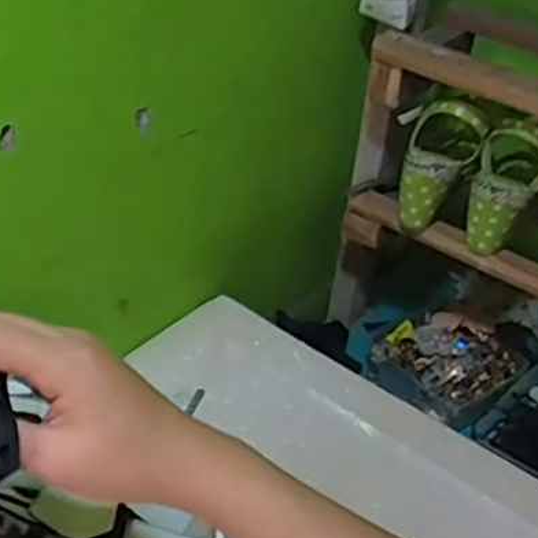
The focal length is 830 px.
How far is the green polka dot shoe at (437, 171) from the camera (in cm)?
93.7
